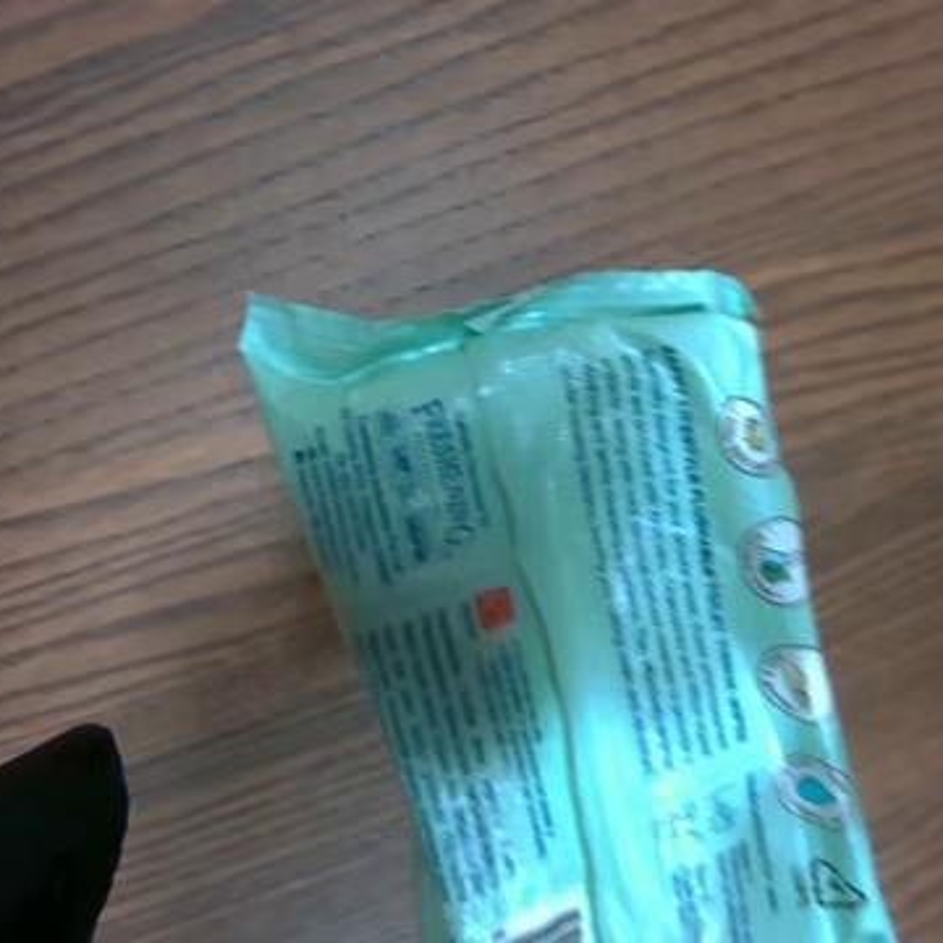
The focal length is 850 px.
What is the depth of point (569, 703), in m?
0.119
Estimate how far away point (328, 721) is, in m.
0.218
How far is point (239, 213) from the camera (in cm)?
21.2
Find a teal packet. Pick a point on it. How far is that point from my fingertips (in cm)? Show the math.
Where the fingertips would meet: at (542, 775), depth ≈ 9.5 cm
Teal packet: at (527, 446), depth ≈ 11.5 cm
Ahead = object depth - fingertip depth = 11.5 - 9.5 = 2.0 cm
Right of the fingertips ≈ -0.2 cm
Down from the fingertips ≈ -3.7 cm
Distance = √(ahead² + right² + down²) = √(2.0² + (-0.2)² + (-3.7)²) = 4.2 cm
